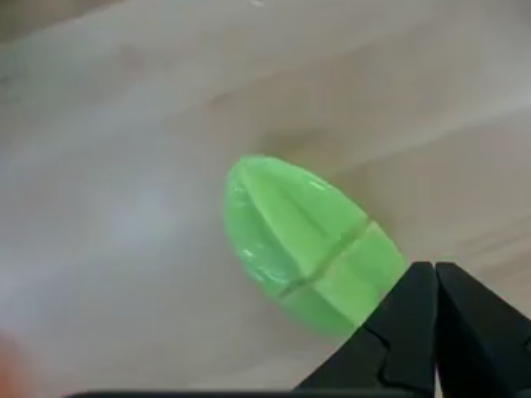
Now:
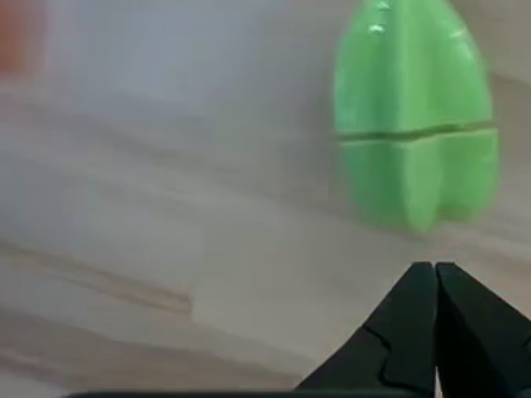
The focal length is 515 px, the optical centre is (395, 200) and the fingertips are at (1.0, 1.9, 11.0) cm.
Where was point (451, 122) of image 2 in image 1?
[337, 240]
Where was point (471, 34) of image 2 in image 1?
[311, 172]
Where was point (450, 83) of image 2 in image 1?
[317, 212]
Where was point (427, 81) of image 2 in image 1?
[300, 221]
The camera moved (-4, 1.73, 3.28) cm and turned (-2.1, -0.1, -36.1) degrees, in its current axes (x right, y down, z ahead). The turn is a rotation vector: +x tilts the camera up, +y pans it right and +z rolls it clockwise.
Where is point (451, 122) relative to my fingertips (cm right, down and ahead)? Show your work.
Match in image 1: (337, 240)
Lens distortion: small
Without the rotation = (337, 240) rotated by (2.1, 0.1, 36.1) degrees = (331, 181)
Disparity in x = 331 - 451 = -120 px
Pixels from centre = 331 - 395 = -64 px
Depth = (focal length · move right - pixels from centre · move ahead) / disparity = (515 · (-4) - (-64) · 3.28) / (-120) = (-2060 - (-209.92)) / (-120) = -1850.08 / (-120) = 15.4 cm
Right of the camera = (x - centre x) · depth / focal length = (451 - 395) · 15.4 / 515 = 1.7 cm
Down from the camera = (y - centre y) · depth / focal length = (122 - 200) · 15.4 / 515 = -2.3 cm
From the fingertips = (right, down, depth) - fingertips = (1.7, -2.3, 15.4) - (1.0, 1.9, 11.0) = (0.7, -4.2, 4.4) cm
Between the fingers? no
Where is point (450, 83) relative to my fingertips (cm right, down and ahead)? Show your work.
Match in image 1: (317, 212)
Lens distortion: small
Without the rotation = (317, 212) rotated by (2.1, 0.1, 36.1) degrees = (331, 146)
Disparity in x = 331 - 450 = -119 px
Pixels from centre = 331 - 395 = -64 px
Depth = (focal length · move right - pixels from centre · move ahead) / disparity = (515 · (-4) - (-64) · 3.28) / (-119) = (-2060 - (-209.92)) / (-119) = -1850.08 / (-119) = 15.5 cm
Right of the camera = (x - centre x) · depth / focal length = (450 - 395) · 15.5 / 515 = 1.7 cm
Down from the camera = (y - centre y) · depth / focal length = (83 - 200) · 15.5 / 515 = -3.5 cm
From the fingertips = (right, down, depth) - fingertips = (1.7, -3.5, 15.5) - (1.0, 1.9, 11.0) = (0.7, -5.4, 4.5) cm
Between the fingers? no
